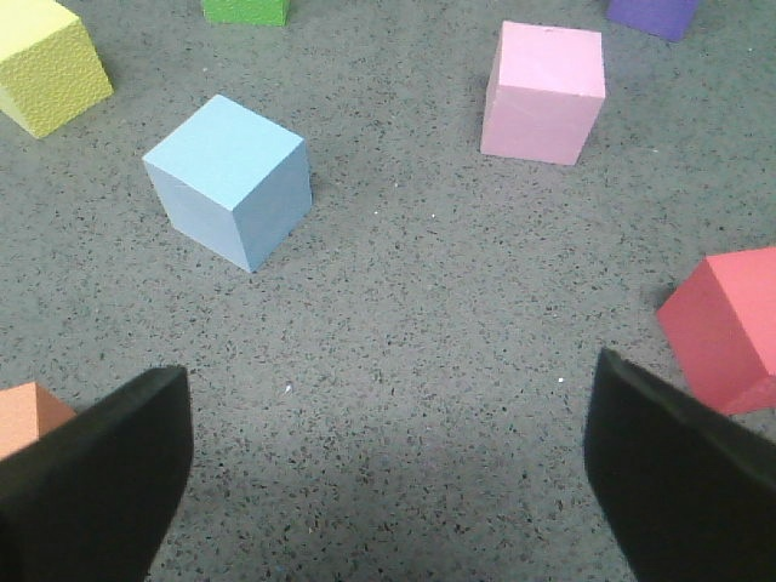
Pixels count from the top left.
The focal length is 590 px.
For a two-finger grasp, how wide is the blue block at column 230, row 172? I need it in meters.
0.082 metres
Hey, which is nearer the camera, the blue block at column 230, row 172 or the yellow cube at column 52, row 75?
the blue block
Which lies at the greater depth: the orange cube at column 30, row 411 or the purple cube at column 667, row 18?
the purple cube
